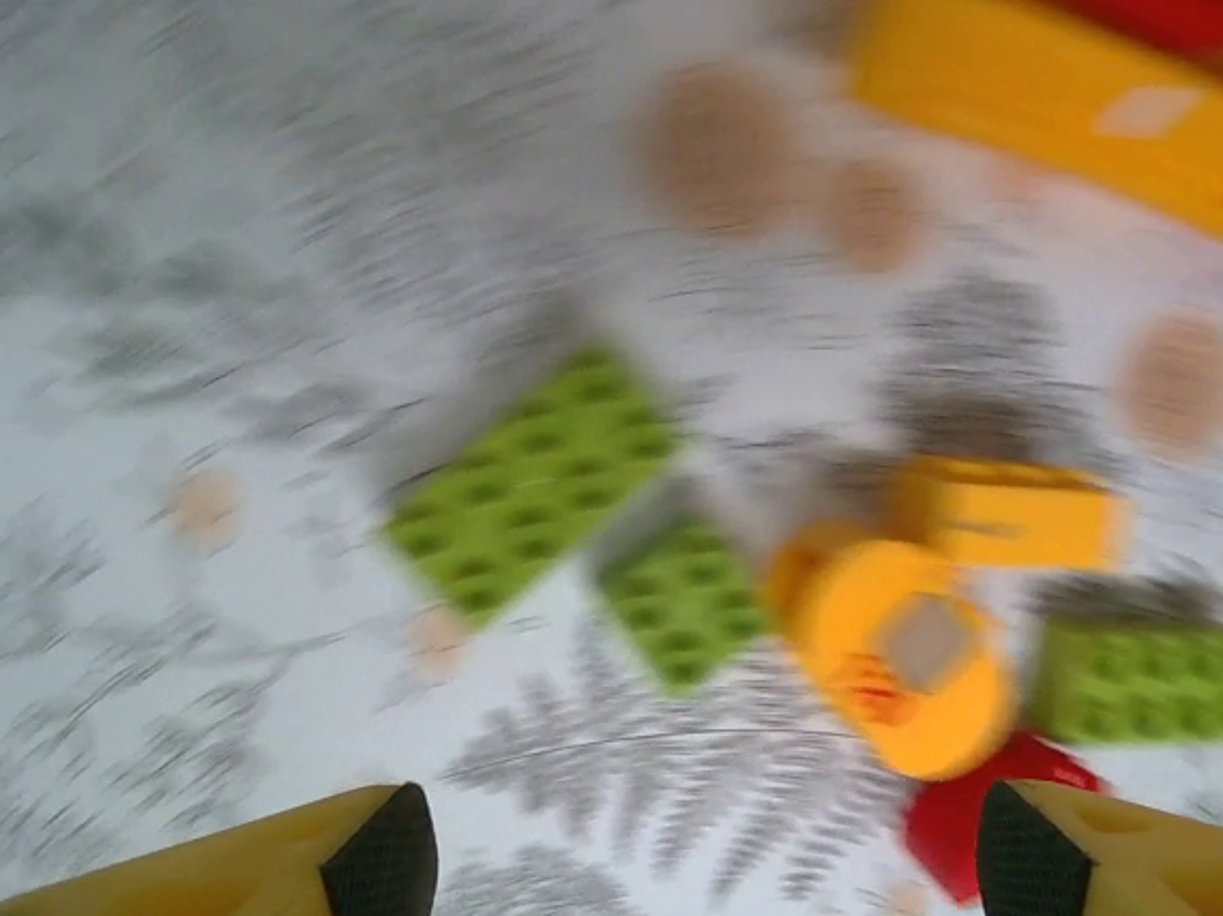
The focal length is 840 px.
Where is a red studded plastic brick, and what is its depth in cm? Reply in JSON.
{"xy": [942, 816], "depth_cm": 22.2}
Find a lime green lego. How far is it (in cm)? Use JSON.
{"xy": [483, 526], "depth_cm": 17.7}
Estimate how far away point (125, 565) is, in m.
0.18
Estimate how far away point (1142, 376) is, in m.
0.23
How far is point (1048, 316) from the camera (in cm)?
22.4
